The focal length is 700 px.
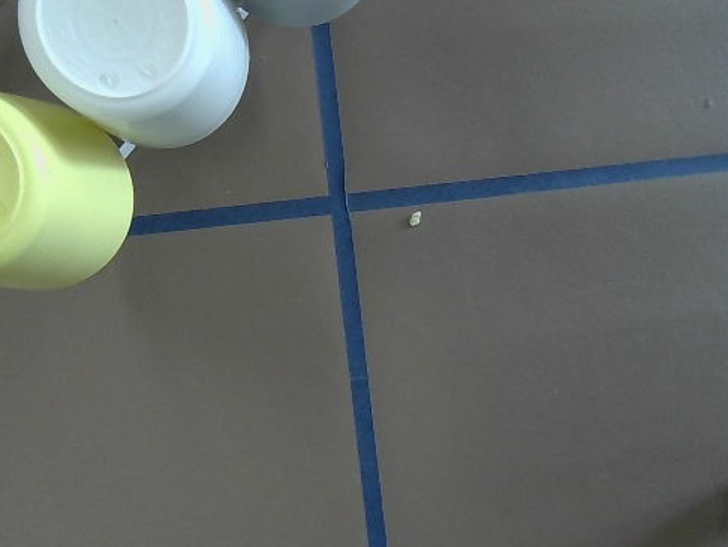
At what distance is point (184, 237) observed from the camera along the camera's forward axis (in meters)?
0.356

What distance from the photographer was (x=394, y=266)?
368 millimetres

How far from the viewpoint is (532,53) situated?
0.373m

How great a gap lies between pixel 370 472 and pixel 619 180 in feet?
0.674

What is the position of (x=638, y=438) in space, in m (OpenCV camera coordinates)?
(0.150, 0.090, 0.385)

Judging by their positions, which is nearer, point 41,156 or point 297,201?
point 41,156

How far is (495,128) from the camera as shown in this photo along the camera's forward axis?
37.2 centimetres

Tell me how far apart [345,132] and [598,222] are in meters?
0.144

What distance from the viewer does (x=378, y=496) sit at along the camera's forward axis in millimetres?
371

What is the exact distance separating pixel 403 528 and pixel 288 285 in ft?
0.473

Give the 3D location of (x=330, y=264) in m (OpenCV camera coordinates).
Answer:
(-0.018, -0.005, 0.364)

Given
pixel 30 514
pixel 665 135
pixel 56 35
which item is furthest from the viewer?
pixel 665 135

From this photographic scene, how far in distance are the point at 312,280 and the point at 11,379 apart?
161 millimetres

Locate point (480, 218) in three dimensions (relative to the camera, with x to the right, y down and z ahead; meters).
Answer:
(0.061, -0.029, 0.372)

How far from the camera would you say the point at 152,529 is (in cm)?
35.8

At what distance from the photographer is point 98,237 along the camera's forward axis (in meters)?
0.243

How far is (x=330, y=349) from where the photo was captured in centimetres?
36.6

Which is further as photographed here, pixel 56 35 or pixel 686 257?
pixel 686 257

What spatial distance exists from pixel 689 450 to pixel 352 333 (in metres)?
0.198

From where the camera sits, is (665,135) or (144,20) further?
(665,135)

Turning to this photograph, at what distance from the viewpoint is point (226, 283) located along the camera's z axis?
0.359 metres

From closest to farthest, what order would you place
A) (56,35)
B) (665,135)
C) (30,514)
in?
(56,35)
(30,514)
(665,135)
